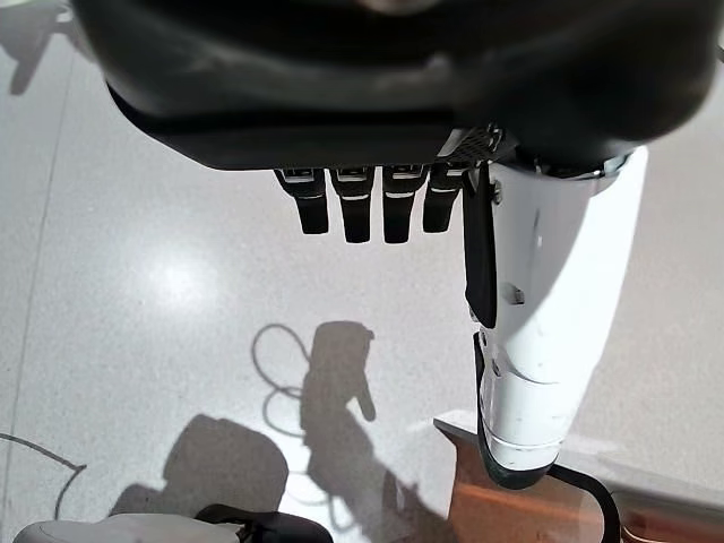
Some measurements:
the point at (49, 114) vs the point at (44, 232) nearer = The point at (44, 232).
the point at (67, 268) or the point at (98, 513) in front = The point at (98, 513).
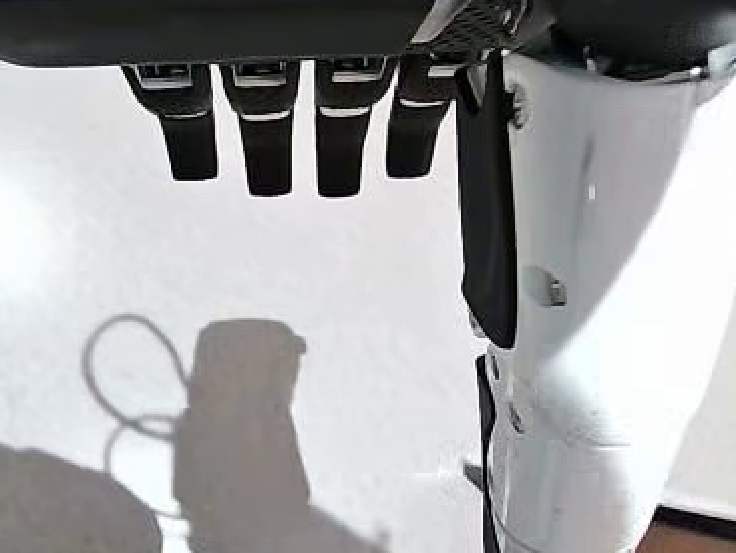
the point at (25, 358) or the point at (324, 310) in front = The point at (25, 358).
